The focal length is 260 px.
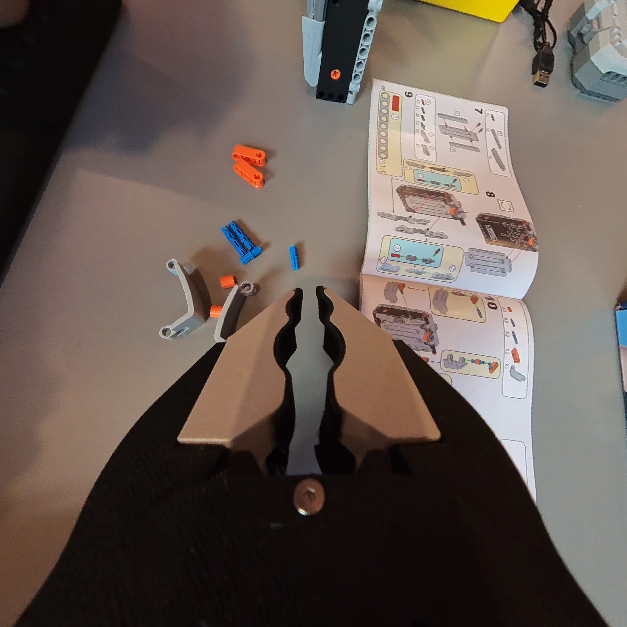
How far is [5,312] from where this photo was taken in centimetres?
15.1

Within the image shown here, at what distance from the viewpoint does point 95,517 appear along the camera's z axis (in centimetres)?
5.1

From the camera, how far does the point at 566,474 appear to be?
0.173 m

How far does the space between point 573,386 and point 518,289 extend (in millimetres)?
78

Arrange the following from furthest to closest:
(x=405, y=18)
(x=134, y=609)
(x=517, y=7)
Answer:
(x=517, y=7) → (x=405, y=18) → (x=134, y=609)

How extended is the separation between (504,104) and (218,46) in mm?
255

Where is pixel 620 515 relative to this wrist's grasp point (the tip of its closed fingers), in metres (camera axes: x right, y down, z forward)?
(0.201, 0.145, 0.018)

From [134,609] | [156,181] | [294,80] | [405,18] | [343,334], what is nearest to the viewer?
[134,609]

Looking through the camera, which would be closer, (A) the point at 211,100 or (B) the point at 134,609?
(B) the point at 134,609

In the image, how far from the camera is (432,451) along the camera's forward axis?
0.062 m

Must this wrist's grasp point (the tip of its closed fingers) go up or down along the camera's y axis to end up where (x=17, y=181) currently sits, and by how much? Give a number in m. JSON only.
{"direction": "up", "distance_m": 0.066}

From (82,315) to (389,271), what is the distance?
0.640ft

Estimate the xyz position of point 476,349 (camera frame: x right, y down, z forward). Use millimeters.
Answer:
(110, 24, 177)

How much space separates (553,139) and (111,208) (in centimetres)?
36.8

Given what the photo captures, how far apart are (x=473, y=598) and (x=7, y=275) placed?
0.245m

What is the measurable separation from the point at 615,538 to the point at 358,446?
0.761 ft

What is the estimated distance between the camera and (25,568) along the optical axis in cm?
12.8

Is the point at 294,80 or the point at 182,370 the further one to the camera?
the point at 294,80

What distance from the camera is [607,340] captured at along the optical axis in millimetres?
200

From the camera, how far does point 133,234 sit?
17.1cm

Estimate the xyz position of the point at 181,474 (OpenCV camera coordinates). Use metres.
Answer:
(-0.029, 0.035, 0.057)

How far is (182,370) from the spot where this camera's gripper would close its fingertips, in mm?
90

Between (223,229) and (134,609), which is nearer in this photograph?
(134,609)

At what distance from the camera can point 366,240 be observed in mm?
193

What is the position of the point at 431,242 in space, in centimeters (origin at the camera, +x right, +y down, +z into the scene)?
(8.1, -4.9, 18.0)

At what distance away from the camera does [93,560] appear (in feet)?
0.149

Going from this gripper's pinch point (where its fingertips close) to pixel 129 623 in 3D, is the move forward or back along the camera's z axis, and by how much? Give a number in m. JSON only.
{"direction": "back", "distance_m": 0.116}
